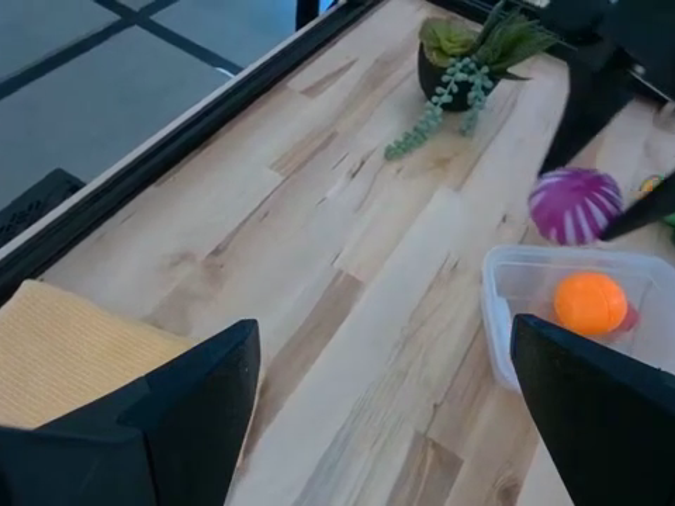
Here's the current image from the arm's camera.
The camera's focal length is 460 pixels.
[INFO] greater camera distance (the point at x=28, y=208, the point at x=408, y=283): point at x=28, y=208
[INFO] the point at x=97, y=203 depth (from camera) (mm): 402
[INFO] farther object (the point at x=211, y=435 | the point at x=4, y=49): point at x=4, y=49
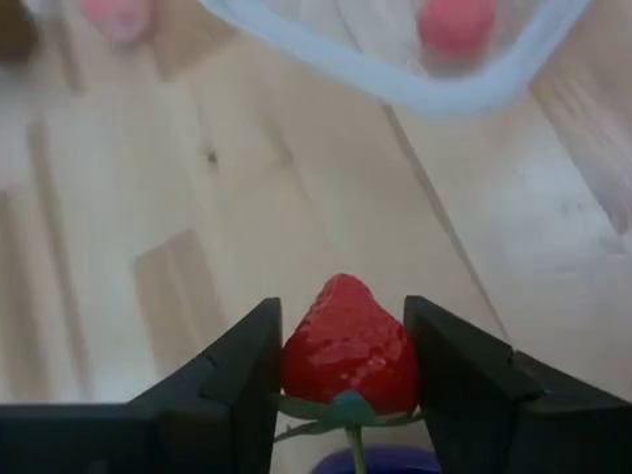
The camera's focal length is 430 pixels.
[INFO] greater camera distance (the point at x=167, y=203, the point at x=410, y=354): point at x=167, y=203
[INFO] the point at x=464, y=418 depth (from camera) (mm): 74
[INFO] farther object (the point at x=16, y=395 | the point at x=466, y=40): point at x=16, y=395
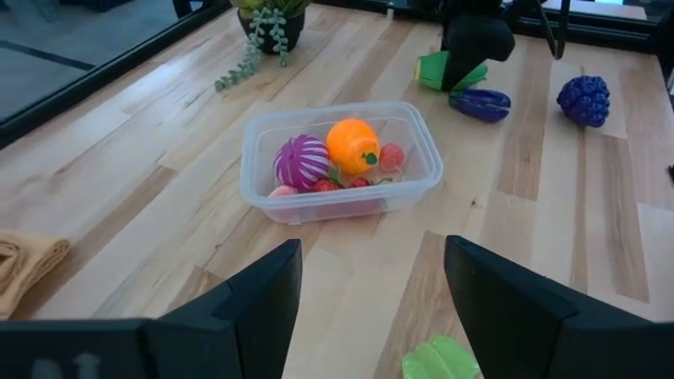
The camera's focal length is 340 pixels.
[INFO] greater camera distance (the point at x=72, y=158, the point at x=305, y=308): point at x=72, y=158
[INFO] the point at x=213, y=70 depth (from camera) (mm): 514
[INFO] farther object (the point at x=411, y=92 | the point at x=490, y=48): point at x=411, y=92
